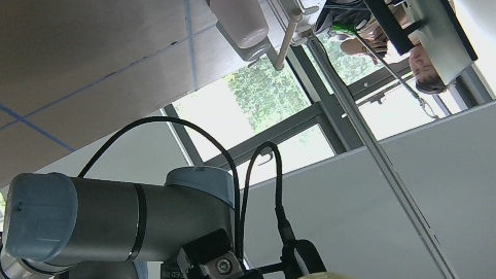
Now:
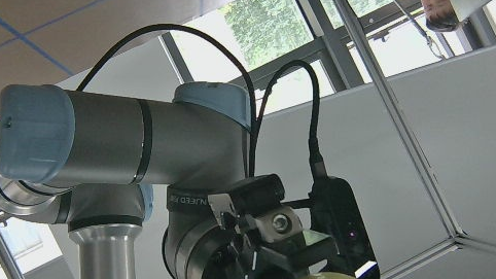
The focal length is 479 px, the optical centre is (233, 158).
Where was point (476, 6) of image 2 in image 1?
[456, 72]
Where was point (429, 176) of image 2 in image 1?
[429, 237]
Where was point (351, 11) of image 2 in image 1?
[339, 80]
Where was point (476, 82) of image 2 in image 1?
[473, 140]
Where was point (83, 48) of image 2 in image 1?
[83, 126]
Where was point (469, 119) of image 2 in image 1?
[470, 177]
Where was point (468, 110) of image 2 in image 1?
[468, 167]
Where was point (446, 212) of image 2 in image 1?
[449, 273]
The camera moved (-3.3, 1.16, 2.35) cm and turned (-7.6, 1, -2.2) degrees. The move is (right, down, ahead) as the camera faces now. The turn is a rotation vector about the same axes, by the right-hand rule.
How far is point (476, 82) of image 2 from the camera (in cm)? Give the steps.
In image 1: (473, 140)
Lens distortion: small
With the camera's turn undone = (473, 140) rotated by (7.6, -1, 2.2) degrees = (467, 85)
Disparity in x = 467 − 476 = -9 px, too small to triangulate
Depth by eye ≈ 226.7 cm
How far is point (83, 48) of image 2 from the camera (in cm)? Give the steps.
In image 1: (83, 126)
Lens distortion: small
With the camera's turn undone = (83, 126) rotated by (7.6, -1, 2.2) degrees = (73, 55)
Disparity in x = 73 − 83 = -10 px
Pixels from centre = 73 − 233 = -160 px
Depth = (focal length × move right − pixels from centre × move ahead) / disparity = (479 × (-3.3) − (-160) × 2.35) / (-10) = (-1580.7 − (-376)) / (-10) = -1204.7 / (-10) = 120.5 cm
